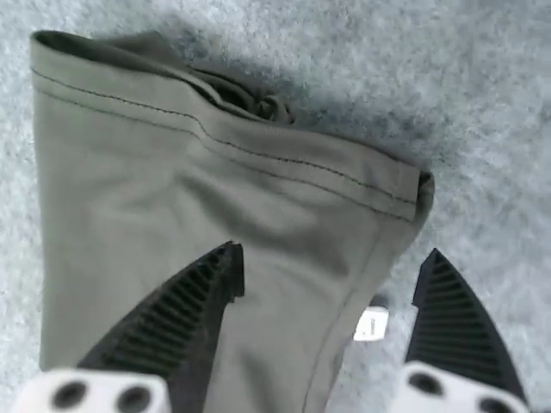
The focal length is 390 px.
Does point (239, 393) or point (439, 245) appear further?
point (239, 393)

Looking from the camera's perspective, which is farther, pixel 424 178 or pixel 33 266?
pixel 33 266

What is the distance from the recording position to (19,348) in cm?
27.5

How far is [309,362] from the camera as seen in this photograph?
184 millimetres

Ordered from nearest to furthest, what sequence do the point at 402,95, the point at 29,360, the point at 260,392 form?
the point at 402,95
the point at 260,392
the point at 29,360

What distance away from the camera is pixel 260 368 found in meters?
0.20

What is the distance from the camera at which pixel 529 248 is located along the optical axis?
0.14 metres

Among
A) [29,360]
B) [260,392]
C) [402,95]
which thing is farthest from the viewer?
[29,360]

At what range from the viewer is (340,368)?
0.18 metres

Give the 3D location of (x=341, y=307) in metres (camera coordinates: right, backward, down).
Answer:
(0.031, -0.168, 0.046)

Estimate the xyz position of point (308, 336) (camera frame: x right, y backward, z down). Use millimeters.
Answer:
(18, -179, 62)

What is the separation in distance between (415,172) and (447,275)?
4.6 cm

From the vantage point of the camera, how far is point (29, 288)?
0.25 metres

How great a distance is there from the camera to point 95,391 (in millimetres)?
73

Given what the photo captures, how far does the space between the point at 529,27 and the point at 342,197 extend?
81 millimetres

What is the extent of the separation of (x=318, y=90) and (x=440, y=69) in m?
0.04

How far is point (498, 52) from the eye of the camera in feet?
0.41

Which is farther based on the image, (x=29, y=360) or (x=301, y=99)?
(x=29, y=360)

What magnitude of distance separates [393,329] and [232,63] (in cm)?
12.9

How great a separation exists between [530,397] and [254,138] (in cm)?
15.1

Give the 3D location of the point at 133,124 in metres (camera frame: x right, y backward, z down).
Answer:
(-0.061, -0.175, -0.034)

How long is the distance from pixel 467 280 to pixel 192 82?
13.3 centimetres

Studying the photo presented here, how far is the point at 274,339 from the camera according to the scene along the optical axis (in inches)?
7.41
